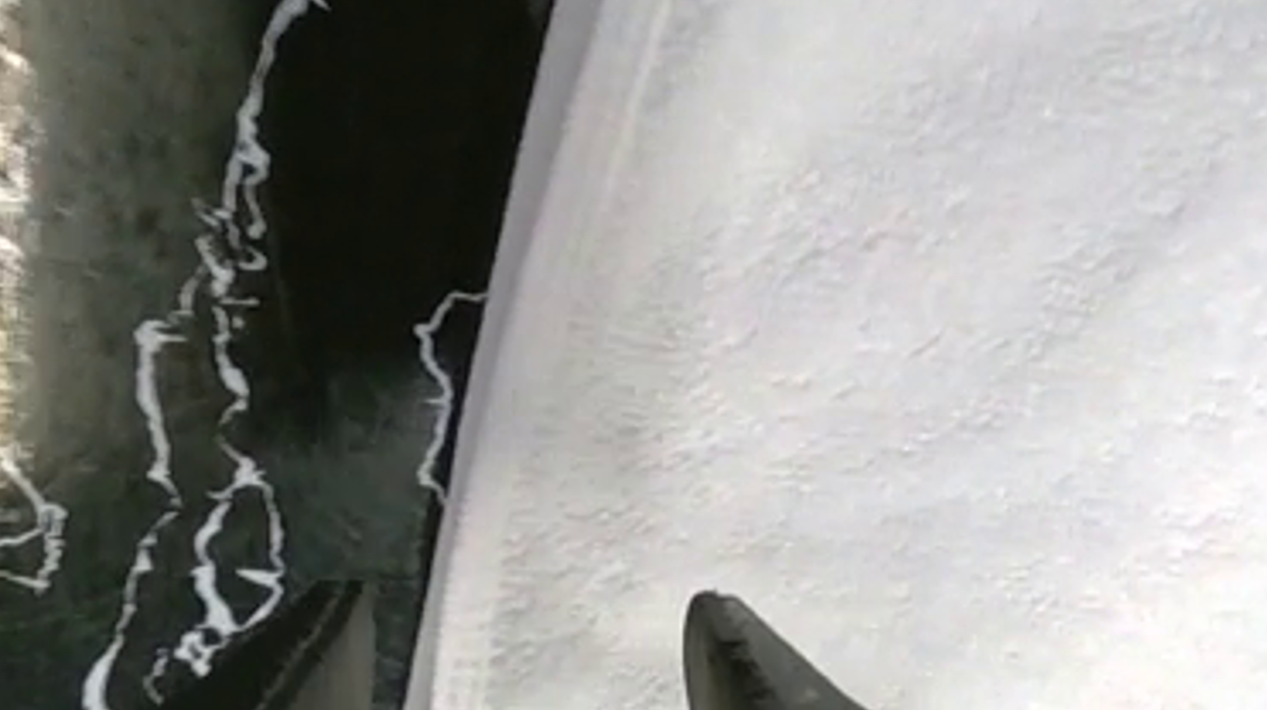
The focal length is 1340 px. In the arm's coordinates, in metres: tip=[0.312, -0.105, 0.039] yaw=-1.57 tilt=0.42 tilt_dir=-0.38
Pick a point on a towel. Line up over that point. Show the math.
Towel: at (1067, 264)
Going straight down, the gripper lands at: (490, 494)
Offset right in the image ≈ 0.075 m
Offset up in the image ≈ 0.030 m
Image right, in the arm's axes = (cos(yaw), sin(yaw)) = (cos(-1.57), sin(-1.57)) = (0.001, -1.000)
Image up, in the arm's axes = (-sin(yaw), cos(yaw)) = (1.000, 0.001)
Move = offset right × image right + offset up × image up = 0.075 × (0.001, -1.000) + 0.030 × (1.000, 0.001) = (0.030, -0.075) m
Target = tip + move = (0.312, -0.105) + (0.030, -0.075) = (0.342, -0.180) m
Length of the move = √(0.030² + (-0.075)²) = 0.081 m
Lined up to begin with (within 0.02 m)? 0.081 ≥ 0.02, so no
